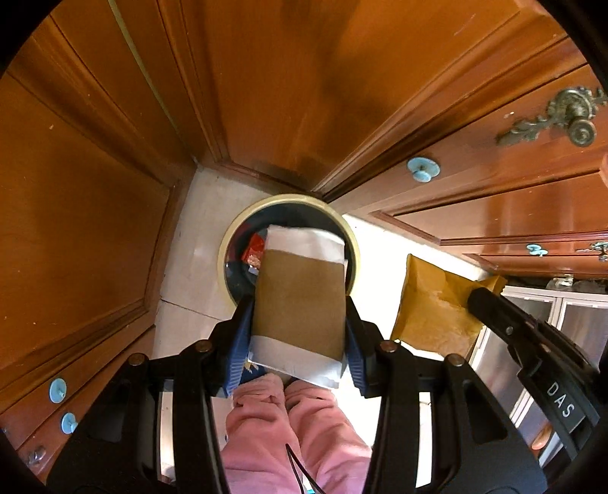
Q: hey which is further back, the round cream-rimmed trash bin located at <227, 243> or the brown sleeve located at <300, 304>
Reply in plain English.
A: The round cream-rimmed trash bin, by depth.
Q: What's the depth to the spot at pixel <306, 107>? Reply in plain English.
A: Depth: 0.183 m.
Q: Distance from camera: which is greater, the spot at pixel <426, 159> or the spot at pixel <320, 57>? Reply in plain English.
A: The spot at pixel <426, 159> sits farther back.
